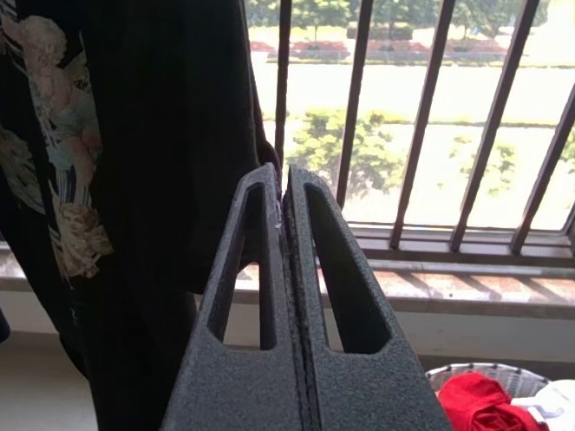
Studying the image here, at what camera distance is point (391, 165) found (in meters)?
1.15

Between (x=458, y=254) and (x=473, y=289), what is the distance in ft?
0.25

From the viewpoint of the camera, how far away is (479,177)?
1125 mm

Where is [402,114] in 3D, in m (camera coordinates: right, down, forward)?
(0.208, -0.189, 1.067)

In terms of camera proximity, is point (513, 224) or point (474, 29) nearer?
point (474, 29)

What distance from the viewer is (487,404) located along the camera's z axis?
85.1 cm

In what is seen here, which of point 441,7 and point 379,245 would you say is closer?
point 441,7

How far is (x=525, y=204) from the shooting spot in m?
1.21

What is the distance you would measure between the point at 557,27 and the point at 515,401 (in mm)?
612

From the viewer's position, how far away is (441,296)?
118.3cm

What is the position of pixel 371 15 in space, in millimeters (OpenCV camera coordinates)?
(134, -329, 936)

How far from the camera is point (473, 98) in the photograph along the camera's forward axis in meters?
1.05

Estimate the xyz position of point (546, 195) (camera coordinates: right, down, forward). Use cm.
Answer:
(52.5, -4.2, 121.3)

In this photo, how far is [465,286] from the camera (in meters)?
1.21

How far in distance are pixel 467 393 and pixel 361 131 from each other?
495 millimetres

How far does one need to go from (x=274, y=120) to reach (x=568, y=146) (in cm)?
56.4

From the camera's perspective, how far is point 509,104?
1.06m

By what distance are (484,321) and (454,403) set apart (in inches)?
15.62

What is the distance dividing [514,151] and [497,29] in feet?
0.86

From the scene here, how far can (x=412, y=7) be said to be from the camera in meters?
0.93

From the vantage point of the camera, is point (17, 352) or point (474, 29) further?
point (17, 352)
